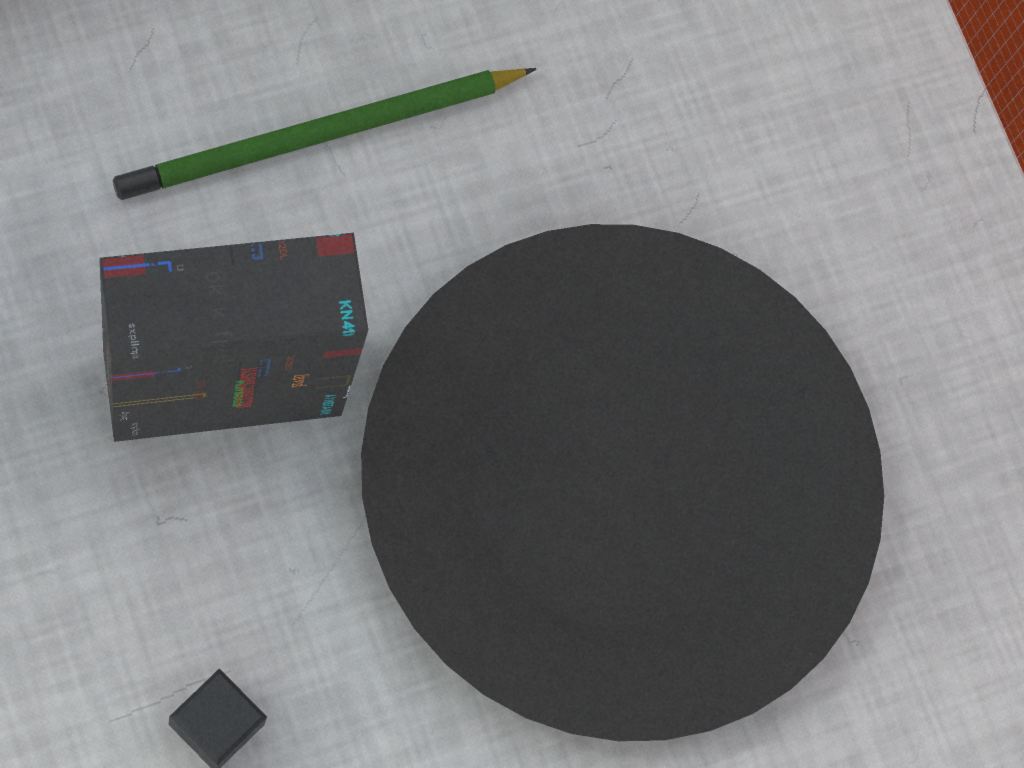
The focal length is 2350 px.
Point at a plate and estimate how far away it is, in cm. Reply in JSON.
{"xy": [622, 482], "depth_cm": 75.9}
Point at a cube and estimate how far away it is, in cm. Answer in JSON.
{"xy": [217, 720], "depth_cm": 70.1}
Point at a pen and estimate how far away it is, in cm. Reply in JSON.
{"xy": [312, 132], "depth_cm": 77.2}
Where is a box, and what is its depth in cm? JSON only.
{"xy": [231, 335], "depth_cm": 66.0}
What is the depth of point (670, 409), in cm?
76.9
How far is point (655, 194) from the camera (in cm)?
79.4
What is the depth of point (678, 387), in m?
0.77
